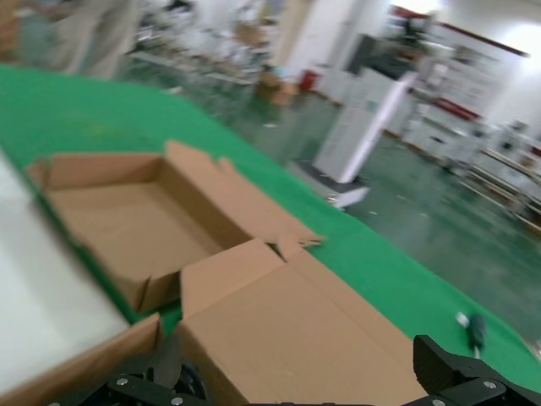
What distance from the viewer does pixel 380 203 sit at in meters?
3.62

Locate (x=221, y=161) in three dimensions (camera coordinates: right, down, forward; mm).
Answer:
(-116, -98, 752)

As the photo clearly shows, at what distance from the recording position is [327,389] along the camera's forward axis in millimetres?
316

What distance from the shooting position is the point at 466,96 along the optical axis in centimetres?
560.4

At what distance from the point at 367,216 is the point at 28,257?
303.8 centimetres

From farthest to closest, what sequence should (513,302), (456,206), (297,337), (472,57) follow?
(472,57)
(456,206)
(513,302)
(297,337)

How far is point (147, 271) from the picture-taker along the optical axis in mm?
410

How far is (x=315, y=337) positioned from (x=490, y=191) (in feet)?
20.83

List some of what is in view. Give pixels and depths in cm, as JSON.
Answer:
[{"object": "lid panel", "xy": [287, 330], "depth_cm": 35.9}]

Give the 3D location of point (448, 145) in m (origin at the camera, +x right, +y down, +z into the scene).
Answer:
(3.096, -1.039, 5.785)

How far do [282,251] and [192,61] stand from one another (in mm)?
5062

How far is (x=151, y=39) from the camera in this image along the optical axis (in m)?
4.43

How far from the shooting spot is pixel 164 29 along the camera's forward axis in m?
4.42

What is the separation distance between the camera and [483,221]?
462.3 centimetres

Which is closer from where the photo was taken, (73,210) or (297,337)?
(297,337)

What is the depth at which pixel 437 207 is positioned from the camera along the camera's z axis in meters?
4.29

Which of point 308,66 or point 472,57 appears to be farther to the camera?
point 308,66

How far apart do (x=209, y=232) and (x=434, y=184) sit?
5.44 meters
